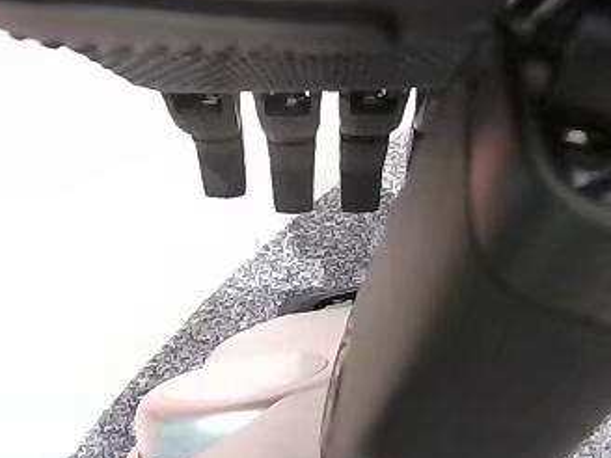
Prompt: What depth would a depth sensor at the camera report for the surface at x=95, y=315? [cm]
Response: 53.5 cm

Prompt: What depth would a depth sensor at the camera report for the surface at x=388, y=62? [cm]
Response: 7.1 cm

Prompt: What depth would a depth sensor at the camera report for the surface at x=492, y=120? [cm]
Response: 5.9 cm

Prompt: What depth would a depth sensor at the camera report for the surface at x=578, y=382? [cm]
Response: 6.7 cm

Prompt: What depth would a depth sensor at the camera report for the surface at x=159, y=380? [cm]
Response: 52.3 cm

